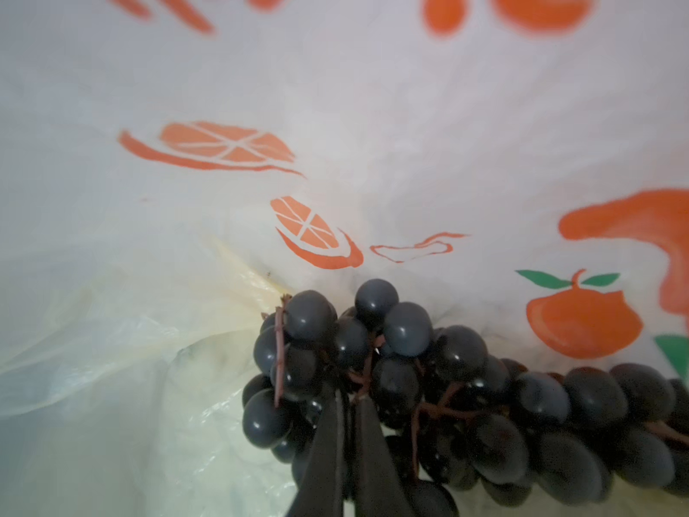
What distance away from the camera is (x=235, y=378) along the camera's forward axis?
182 millimetres

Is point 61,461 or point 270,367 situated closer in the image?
point 270,367

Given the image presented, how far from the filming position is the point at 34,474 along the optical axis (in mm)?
189

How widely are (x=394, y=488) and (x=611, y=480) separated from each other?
8.5cm

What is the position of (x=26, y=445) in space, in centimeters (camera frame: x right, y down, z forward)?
(-21.4, 11.7, 20.1)

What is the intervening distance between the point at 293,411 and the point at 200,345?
126mm

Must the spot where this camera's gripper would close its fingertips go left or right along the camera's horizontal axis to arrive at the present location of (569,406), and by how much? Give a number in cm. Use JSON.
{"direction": "right", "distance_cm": 7.6}

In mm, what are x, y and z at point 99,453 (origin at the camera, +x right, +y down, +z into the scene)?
(-151, 112, 183)

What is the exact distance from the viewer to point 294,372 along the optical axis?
101mm

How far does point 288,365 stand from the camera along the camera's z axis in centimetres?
10.2

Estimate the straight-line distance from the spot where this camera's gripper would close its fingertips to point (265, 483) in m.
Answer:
0.089

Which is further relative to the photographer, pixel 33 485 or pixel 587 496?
pixel 33 485

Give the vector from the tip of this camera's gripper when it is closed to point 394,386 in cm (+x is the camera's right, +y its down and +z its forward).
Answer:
(1.5, -0.8, 0.3)

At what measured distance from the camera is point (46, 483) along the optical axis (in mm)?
183

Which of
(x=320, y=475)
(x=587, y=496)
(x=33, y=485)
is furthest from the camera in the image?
(x=33, y=485)

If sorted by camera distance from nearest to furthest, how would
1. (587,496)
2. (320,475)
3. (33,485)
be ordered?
(320,475) → (587,496) → (33,485)

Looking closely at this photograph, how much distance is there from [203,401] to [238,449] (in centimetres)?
3.8

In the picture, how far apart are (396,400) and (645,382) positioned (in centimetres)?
9.0

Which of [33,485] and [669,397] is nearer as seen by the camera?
[669,397]

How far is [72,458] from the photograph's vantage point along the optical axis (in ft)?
0.614

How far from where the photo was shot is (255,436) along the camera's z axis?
0.329ft

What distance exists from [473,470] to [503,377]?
0.030 metres

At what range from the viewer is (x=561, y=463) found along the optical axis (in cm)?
9.0

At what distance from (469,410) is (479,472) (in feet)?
0.056

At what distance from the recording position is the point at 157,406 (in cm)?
18.9

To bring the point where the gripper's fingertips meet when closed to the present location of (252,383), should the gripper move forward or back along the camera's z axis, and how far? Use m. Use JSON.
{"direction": "forward", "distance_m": 0.025}

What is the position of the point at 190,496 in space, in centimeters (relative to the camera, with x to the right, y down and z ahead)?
(-8.1, 11.7, 15.6)
